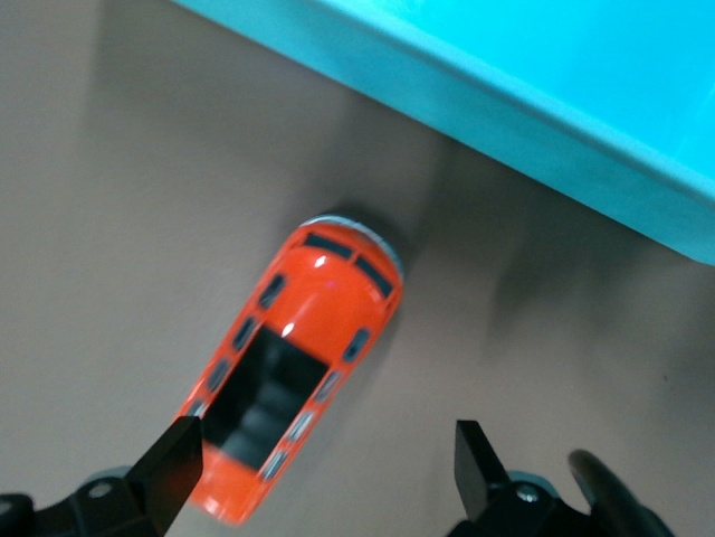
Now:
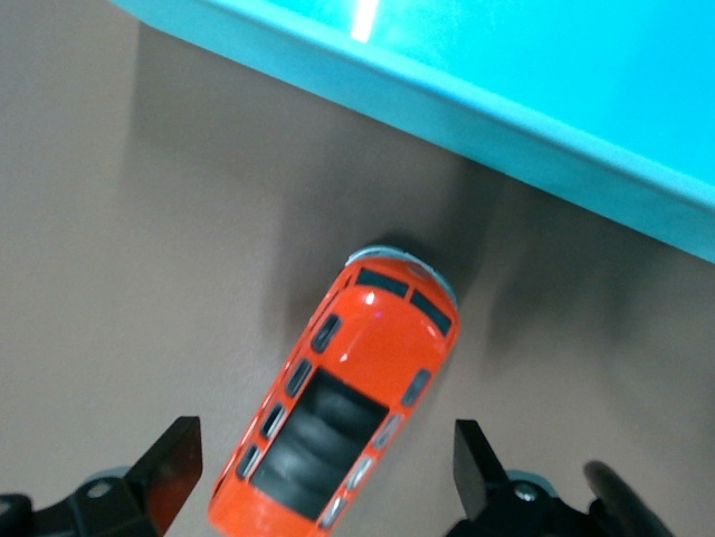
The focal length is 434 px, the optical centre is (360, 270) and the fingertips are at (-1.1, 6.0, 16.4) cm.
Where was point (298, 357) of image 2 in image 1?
[245, 315]
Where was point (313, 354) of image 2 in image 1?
[259, 311]
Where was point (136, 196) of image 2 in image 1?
[97, 146]
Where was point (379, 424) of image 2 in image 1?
[320, 379]
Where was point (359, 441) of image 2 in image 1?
[301, 395]
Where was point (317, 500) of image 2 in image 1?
[260, 451]
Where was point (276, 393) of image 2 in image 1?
[223, 349]
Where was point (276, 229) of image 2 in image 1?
[239, 188]
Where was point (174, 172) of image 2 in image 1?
[138, 124]
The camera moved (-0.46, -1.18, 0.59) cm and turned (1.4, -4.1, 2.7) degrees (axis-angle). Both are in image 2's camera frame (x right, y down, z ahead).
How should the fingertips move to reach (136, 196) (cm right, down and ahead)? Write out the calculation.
Same point in image 1: (97, 146)
Lens distortion: small
Corrected for the turn = (97, 146) rotated by (-1.4, 4.1, -2.7) degrees = (134, 173)
Parallax in y = 173 − 196 = -23 px
Pixels from centre = 173 − 270 = -97 px
Depth = (focal length × move down − pixels from centre × move ahead) / parallax = (434 × (-1.18) − (-97) × 0.59) / (-23) = (-512.12 − (-57.23)) / (-23) = -454.89 / (-23) = 19.8 cm
Right of the camera = (x − centre x) × depth / focal length = (136 − 360) × 19.8 / 434 = -10.2 cm
Down from the camera = (y − centre y) × depth / focal length = (196 − 270) × 19.8 / 434 = -3.4 cm
From the fingertips = (right, down, depth) − fingertips = (-10.2, -3.4, 19.8) − (-1.1, 6.0, 16.4) = (-9.1, -9.4, 3.4) cm
Is that point where the fingertips would close? no
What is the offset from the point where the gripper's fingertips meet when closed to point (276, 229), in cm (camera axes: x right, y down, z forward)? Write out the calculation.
Same point in image 1: (239, 188)
Lens distortion: small
Corrected for the turn = (239, 188) rotated by (-1.4, 4.1, -2.7) degrees = (269, 205)
Parallax in y = 205 − 229 = -24 px
Pixels from centre = 205 − 270 = -65 px
Depth = (focal length × move down − pixels from centre × move ahead) / parallax = (434 × (-1.18) − (-65) × 0.59) / (-24) = (-512.12 − (-38.35)) / (-24) = -473.77 / (-24) = 19.7 cm
Right of the camera = (x − centre x) × depth / focal length = (276 − 360) × 19.7 / 434 = -3.8 cm
Down from the camera = (y − centre y) × depth / focal length = (229 − 270) × 19.7 / 434 = -1.9 cm
From the fingertips = (right, down, depth) − fingertips = (-3.8, -1.9, 19.7) − (-1.1, 6.0, 16.4) = (-2.7, -7.9, 3.3) cm
Is that point where the fingertips would close? no
